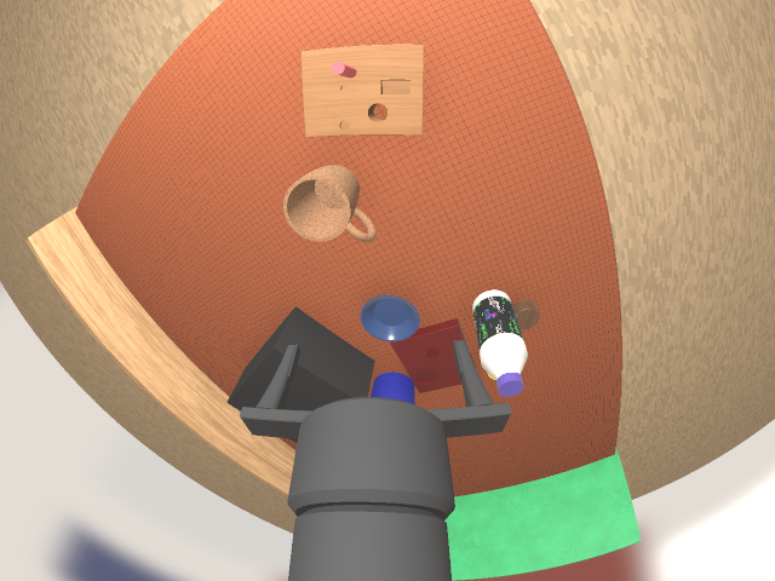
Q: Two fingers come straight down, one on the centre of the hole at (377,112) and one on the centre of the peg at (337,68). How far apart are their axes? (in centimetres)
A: Roughly 5.2 cm.
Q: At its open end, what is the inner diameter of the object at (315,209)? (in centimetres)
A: Roughly 6.5 cm.
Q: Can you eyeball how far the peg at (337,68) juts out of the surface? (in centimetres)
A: Roughly 5.2 cm.
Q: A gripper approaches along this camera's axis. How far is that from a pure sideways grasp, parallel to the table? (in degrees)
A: Roughly 55 deg.
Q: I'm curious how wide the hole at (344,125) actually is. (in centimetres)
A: Roughly 1.1 cm.
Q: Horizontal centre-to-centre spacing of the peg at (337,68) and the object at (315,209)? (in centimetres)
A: Roughly 14.4 cm.
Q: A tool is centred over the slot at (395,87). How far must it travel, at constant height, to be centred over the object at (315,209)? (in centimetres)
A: Roughly 14.6 cm.
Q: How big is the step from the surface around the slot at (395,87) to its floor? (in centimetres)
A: Roughly 1.2 cm.
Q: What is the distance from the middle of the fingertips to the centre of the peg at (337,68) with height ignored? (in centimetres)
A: Roughly 15.9 cm.
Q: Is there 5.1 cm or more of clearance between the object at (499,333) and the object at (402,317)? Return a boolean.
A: True
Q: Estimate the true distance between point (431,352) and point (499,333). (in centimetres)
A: Roughly 16.4 cm.
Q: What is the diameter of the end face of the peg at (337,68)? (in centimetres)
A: Roughly 1.2 cm.
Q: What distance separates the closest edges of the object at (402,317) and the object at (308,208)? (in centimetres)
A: Roughly 9.8 cm.
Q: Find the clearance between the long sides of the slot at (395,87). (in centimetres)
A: Roughly 1.6 cm.
